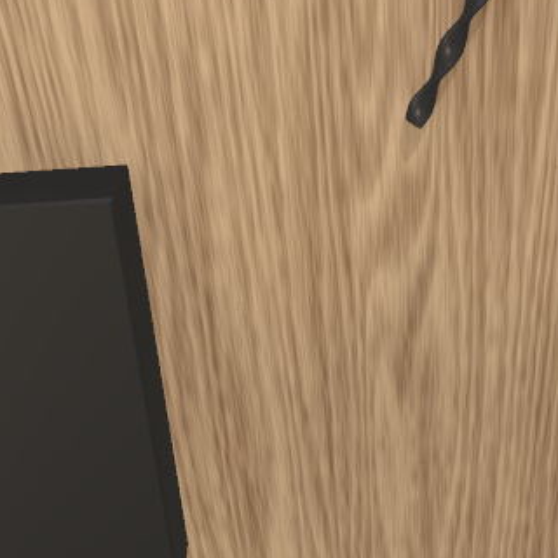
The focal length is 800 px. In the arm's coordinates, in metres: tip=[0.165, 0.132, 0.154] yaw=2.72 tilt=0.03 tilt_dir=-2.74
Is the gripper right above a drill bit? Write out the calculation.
Drill bit: at (473, 4)
Spot straight below the gripper: (269, 200)
Error right in the picture ≈ 0.043 m
Error up in the picture ≈ 0.044 m
Picture right, in the arm's axes = (cos(yaw), sin(yaw)) = (cos(2.72), sin(2.72)) = (-0.912, 0.409)
Picture up, in the arm's axes = (-sin(yaw), cos(yaw)) = (-0.409, -0.912)
Move = error right · picture right + error up · picture up = 0.043 · (-0.912, 0.409) + 0.044 · (-0.409, -0.912) = (-0.057, -0.023) m
Goal = tip + move = (0.165, 0.132) + (-0.057, -0.023) = (0.108, 0.109) m
Distance to move = √((-0.057)² + (-0.023)²) = 0.061 m
Lined up (within 0.02 m)? 0.061 ≥ 0.02, so no
